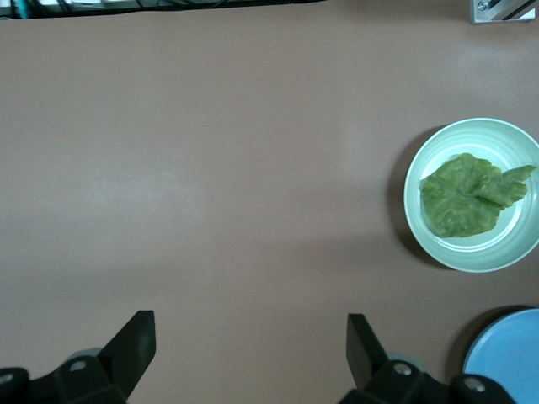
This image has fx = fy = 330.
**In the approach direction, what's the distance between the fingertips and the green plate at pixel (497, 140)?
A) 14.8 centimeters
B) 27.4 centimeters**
B

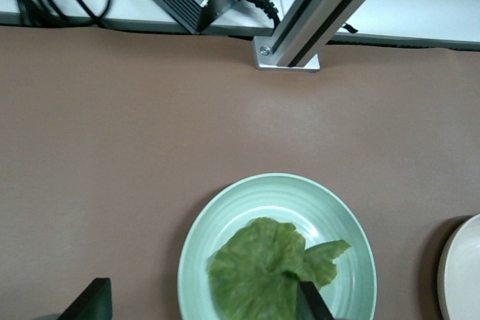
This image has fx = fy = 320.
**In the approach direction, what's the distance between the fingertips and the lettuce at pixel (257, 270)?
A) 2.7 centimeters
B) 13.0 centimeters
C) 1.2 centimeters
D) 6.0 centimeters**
B

